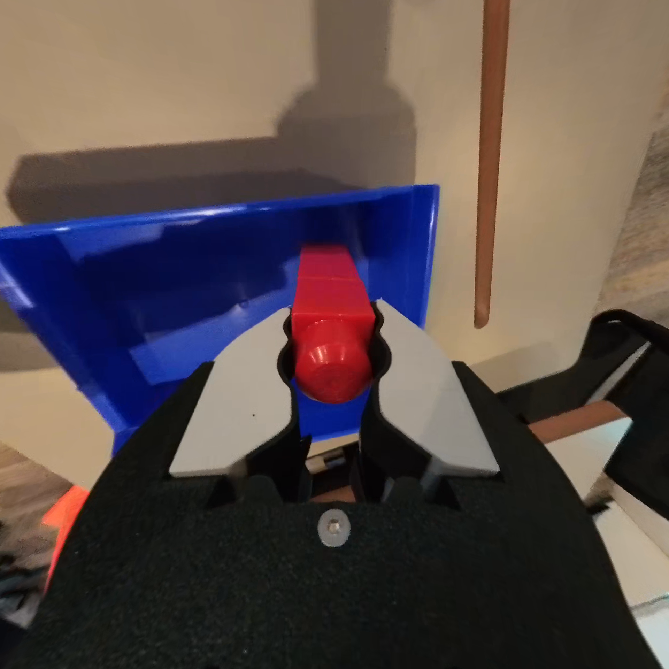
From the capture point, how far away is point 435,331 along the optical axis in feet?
1.176

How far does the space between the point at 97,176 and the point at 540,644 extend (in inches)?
12.24

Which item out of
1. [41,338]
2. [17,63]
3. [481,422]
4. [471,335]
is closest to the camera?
[481,422]

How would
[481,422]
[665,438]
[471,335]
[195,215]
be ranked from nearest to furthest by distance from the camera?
1. [481,422]
2. [195,215]
3. [471,335]
4. [665,438]

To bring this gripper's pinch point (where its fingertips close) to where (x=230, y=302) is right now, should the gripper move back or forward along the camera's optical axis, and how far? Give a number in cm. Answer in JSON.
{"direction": "forward", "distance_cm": 14.0}

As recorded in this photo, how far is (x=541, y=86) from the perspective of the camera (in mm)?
232

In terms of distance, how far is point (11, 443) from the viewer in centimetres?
32.8

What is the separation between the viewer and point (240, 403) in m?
0.077

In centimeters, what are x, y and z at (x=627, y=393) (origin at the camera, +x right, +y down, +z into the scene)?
(91.6, 18.6, 87.8)

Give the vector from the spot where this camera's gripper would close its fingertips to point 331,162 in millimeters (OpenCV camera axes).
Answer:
(-2, -132, 92)

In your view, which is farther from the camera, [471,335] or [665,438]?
[665,438]

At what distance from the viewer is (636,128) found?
0.265 metres

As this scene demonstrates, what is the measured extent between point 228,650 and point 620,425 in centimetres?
55.4

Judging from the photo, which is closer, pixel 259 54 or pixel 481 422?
pixel 481 422

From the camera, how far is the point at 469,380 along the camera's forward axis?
0.083m

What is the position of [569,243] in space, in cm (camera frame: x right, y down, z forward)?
(27.0, -10.5, 32.2)

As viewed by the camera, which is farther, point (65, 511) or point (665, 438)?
point (65, 511)

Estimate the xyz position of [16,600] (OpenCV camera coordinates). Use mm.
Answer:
(-1918, 1605, 1695)

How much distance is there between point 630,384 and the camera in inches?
34.26

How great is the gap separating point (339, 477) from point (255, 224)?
37.3 cm

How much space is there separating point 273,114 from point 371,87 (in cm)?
7.7

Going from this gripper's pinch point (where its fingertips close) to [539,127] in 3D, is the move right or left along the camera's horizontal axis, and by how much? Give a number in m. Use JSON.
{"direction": "right", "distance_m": 0.182}

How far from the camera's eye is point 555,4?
205 millimetres

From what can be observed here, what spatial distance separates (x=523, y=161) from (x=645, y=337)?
803mm

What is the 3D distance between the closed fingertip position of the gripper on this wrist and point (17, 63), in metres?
0.251

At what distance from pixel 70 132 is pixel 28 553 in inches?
98.31

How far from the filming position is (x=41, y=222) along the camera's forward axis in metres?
0.218
